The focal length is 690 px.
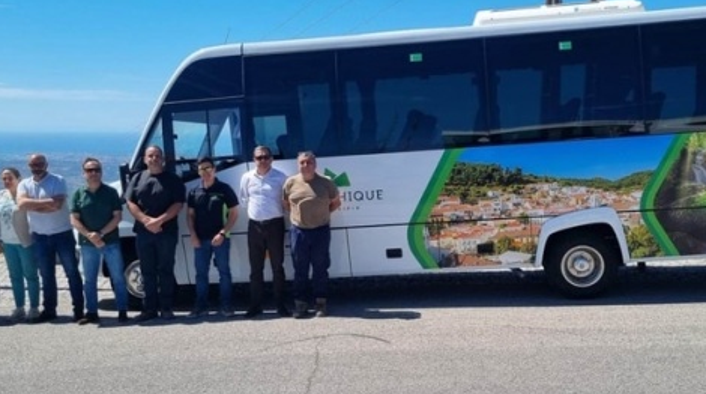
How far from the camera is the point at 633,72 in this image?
7.51 metres

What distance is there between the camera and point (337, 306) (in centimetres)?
804

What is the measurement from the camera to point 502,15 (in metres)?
8.05

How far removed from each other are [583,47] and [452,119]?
160 centimetres

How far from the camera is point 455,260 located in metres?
7.84

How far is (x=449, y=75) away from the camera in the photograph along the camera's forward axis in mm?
7655

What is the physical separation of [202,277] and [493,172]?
135 inches

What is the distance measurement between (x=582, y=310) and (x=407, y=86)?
3018mm

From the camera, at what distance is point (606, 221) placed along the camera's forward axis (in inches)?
300

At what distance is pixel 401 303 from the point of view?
8.08 metres

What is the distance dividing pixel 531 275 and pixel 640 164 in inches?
94.1

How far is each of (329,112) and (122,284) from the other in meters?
3.00

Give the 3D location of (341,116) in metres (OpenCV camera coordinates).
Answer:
(-0.13, -0.90, 7.72)

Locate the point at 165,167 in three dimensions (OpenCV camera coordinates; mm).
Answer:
(-2141, -335, 7845)

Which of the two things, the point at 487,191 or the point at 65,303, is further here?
the point at 65,303

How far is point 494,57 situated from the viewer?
25.0 ft

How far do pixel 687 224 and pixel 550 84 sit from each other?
210cm

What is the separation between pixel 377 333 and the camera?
6.61 m

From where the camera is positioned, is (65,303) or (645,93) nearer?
(645,93)

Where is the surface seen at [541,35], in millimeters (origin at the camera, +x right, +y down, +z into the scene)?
(2051, -1760, 7573)
